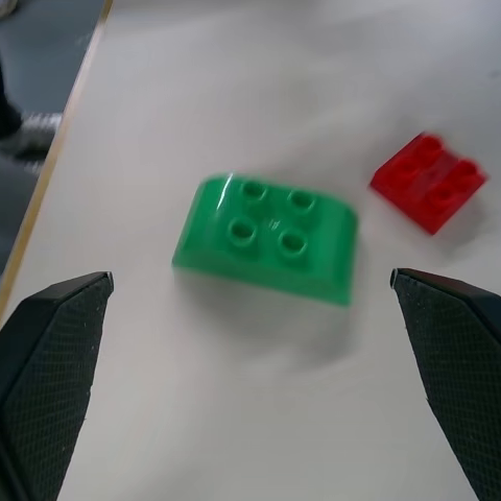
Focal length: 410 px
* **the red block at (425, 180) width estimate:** 3 cm.
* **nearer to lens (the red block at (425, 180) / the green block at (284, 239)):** The green block.
